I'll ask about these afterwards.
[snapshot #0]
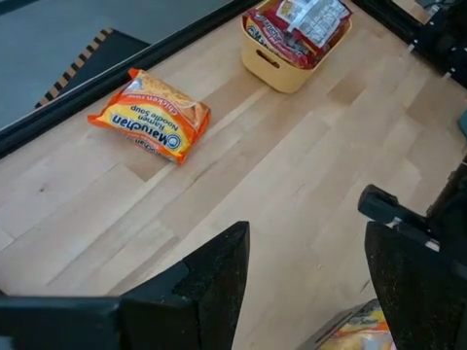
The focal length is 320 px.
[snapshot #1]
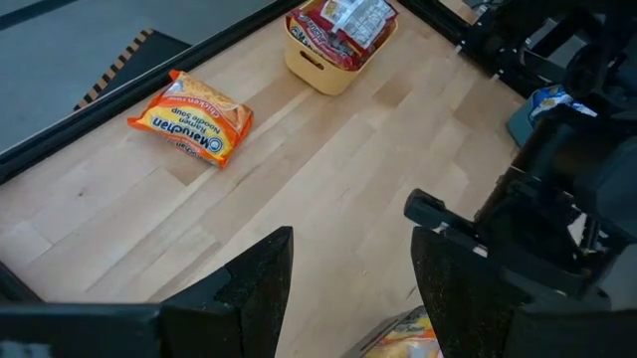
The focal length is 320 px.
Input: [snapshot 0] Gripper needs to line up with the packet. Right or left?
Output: Left
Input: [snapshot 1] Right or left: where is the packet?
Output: Left
